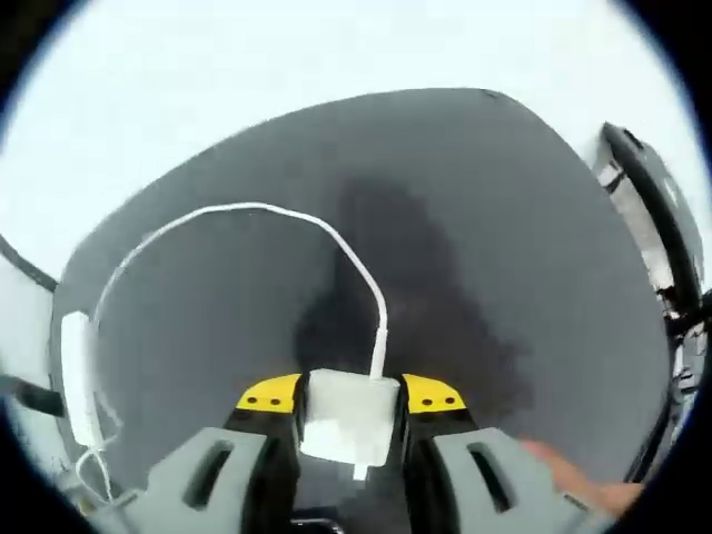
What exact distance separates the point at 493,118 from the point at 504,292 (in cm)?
23.7

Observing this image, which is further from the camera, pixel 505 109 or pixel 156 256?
pixel 505 109

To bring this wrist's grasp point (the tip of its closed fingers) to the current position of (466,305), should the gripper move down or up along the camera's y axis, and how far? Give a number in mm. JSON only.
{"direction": "up", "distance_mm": 31}

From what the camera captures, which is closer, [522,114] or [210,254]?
[210,254]

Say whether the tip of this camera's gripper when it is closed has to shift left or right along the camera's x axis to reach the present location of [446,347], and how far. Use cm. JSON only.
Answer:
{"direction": "right", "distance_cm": 4.3}

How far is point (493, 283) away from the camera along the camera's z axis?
0.454ft

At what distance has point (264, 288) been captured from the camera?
0.157 m

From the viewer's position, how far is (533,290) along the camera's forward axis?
131mm

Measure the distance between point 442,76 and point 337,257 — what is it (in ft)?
1.097

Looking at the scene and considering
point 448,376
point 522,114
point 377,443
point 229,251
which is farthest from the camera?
point 522,114

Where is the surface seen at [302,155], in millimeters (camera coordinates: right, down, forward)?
(-53, -110, 211)

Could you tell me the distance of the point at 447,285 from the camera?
0.466ft

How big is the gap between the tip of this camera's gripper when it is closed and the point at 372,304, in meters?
0.035

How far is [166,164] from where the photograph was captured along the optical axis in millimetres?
265

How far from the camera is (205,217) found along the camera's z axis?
19.7 cm

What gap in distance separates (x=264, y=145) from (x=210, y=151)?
98 millimetres

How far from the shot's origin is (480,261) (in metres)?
0.146

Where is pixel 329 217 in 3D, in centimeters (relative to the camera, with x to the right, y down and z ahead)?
(-1.9, -3.7, 17.4)

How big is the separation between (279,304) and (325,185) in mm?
105

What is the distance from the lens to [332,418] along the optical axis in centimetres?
8.7

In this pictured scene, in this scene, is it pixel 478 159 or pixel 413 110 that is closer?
pixel 478 159

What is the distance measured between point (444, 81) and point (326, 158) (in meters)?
0.257

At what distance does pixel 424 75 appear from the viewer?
252 mm

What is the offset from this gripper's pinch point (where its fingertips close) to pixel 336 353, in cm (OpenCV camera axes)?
(-2.2, -0.4, 0.5)

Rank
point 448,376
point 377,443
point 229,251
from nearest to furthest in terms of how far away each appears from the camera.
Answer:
point 377,443
point 448,376
point 229,251

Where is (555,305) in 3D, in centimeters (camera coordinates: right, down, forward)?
(14.6, 2.9, 12.3)

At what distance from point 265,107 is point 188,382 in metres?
0.337
